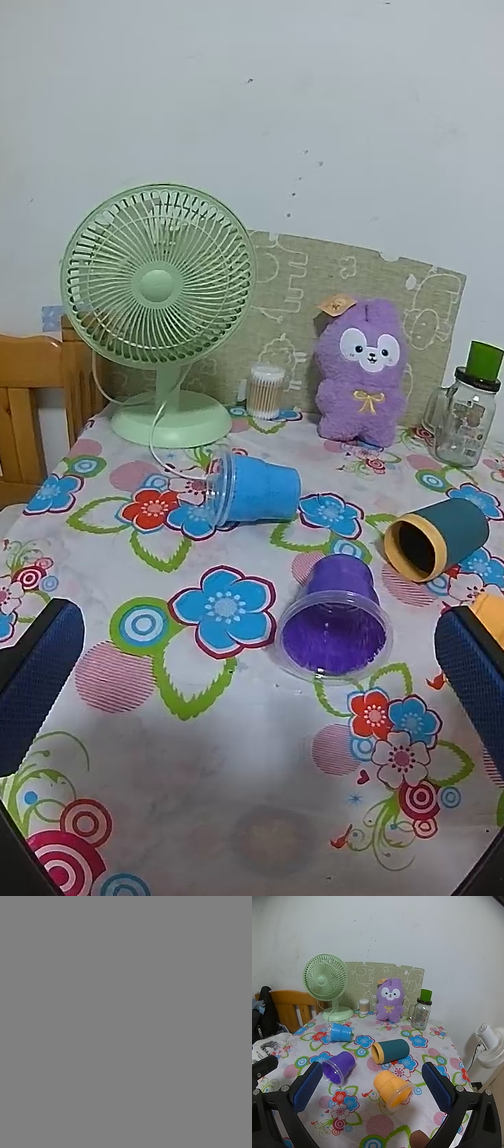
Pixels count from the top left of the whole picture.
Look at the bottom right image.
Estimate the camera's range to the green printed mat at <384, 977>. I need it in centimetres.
60.5 centimetres from the camera.
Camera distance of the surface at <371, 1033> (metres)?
0.496 metres or so.
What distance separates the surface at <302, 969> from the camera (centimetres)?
I'd say 63.1 centimetres.
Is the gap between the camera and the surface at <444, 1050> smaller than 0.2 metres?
no
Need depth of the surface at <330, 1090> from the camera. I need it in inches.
9.6 inches or so.
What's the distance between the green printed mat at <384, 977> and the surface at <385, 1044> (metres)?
~0.401 metres
